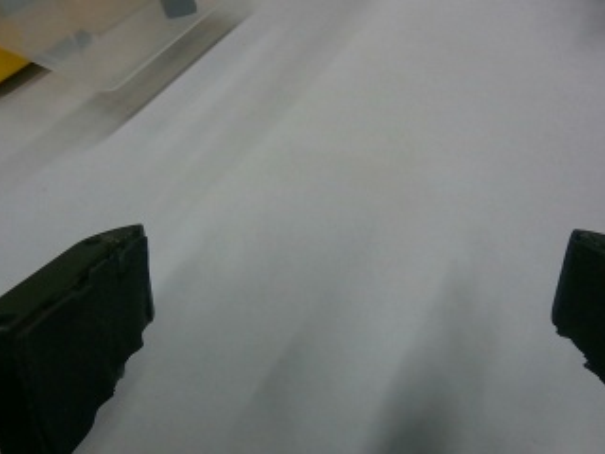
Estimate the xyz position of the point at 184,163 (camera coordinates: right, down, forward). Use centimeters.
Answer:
(-5.2, -2.8, 18.3)

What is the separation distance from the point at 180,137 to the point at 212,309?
8.9cm

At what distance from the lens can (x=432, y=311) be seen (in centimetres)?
14.1

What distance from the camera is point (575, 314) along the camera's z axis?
0.08m

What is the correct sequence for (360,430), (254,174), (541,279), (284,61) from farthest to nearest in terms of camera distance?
(284,61)
(254,174)
(541,279)
(360,430)

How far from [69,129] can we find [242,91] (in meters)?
0.09

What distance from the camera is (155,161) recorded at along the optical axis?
184 millimetres

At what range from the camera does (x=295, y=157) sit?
184 mm

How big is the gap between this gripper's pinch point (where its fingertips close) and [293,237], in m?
0.05

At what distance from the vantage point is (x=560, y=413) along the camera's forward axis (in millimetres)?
122

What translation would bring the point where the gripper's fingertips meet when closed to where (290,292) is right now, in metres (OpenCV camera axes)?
(-0.017, 0.016, 0.034)

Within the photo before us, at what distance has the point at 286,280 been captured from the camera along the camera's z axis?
14.9cm

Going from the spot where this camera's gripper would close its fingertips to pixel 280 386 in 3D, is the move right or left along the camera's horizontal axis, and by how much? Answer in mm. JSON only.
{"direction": "left", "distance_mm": 20}

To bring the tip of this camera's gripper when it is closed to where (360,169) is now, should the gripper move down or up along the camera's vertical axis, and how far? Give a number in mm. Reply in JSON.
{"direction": "up", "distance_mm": 33}

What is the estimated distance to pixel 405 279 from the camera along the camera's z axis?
0.488 ft

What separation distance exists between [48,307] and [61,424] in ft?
0.06

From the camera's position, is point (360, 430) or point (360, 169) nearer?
point (360, 430)

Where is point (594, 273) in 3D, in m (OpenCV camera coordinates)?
(0.056, 0.009, 0.076)

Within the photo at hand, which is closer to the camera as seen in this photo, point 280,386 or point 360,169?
point 280,386

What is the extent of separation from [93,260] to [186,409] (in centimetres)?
7.1

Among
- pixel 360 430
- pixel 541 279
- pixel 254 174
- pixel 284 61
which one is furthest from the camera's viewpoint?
pixel 284 61

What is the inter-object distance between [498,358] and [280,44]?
0.637ft

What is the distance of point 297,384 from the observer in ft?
0.42

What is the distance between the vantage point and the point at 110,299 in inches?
2.95

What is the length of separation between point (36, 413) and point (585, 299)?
96mm

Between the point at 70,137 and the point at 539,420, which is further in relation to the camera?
the point at 70,137

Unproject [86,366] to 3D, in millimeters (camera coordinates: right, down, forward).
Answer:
(-36, 23, 68)
